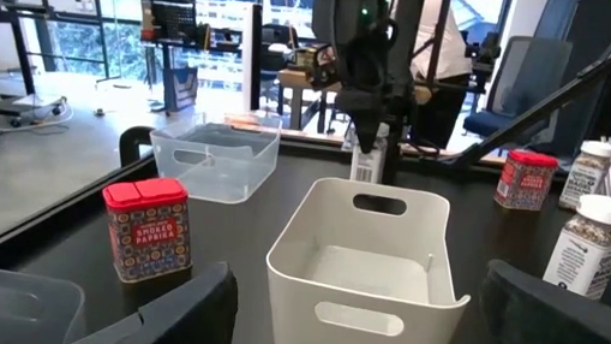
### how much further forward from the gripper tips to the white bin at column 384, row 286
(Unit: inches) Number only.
10.7

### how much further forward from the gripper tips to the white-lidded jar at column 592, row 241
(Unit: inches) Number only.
9.5

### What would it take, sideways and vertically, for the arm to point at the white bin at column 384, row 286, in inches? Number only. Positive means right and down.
+2.2, +6.4

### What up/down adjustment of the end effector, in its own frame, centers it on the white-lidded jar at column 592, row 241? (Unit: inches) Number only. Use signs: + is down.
+3.7

